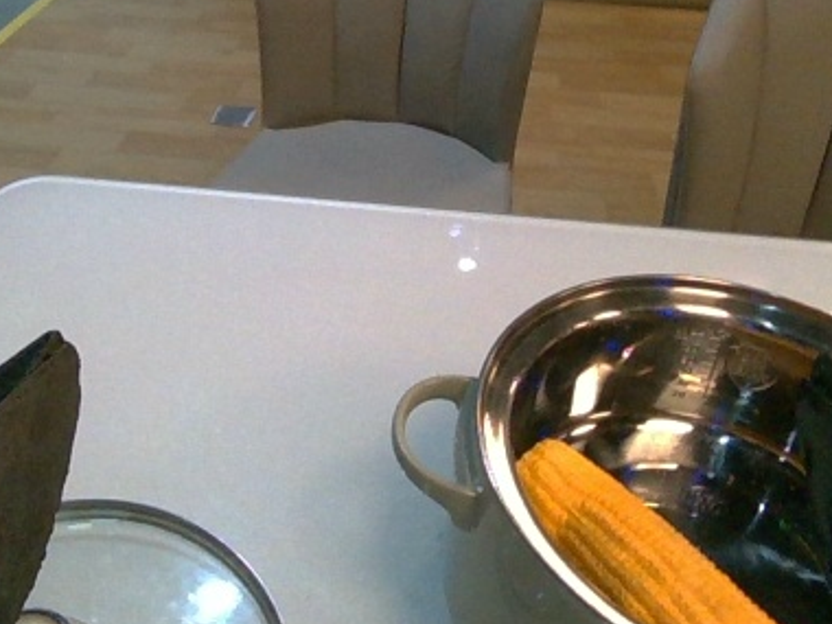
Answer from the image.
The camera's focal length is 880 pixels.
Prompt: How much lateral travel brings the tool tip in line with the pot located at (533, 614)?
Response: right: 62 mm

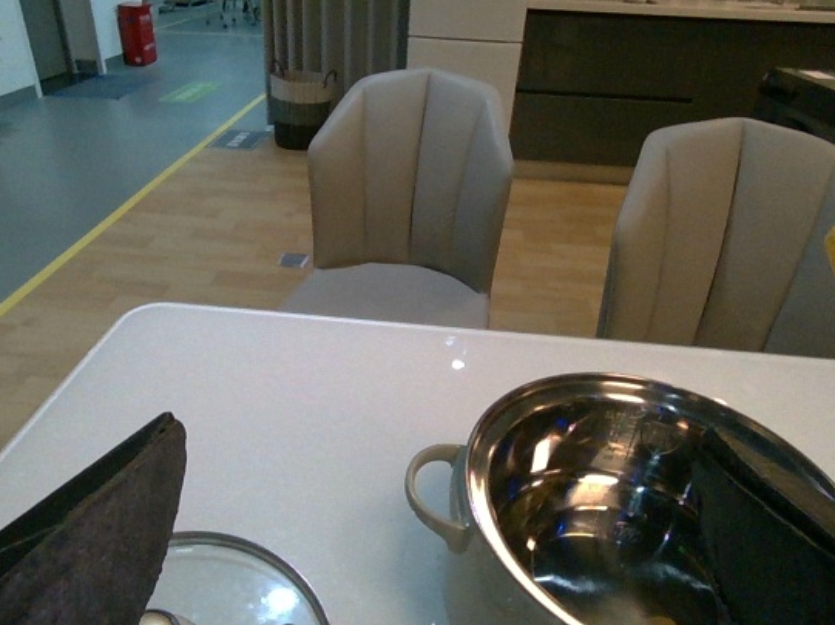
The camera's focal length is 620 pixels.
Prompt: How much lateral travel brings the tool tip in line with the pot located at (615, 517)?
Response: right: 170 mm

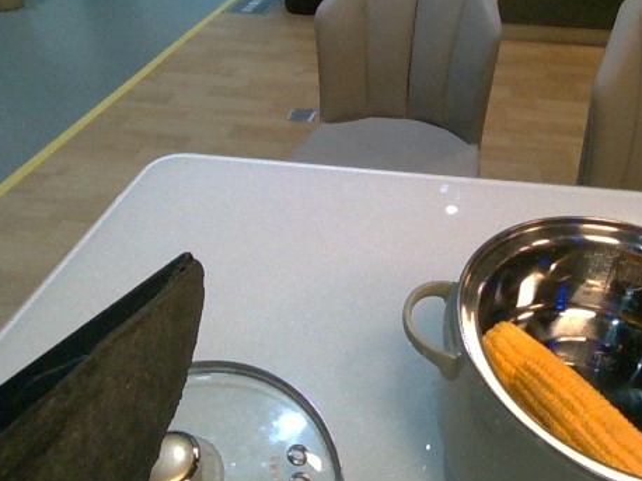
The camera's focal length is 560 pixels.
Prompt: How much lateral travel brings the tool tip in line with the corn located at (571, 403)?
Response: right: 109 mm

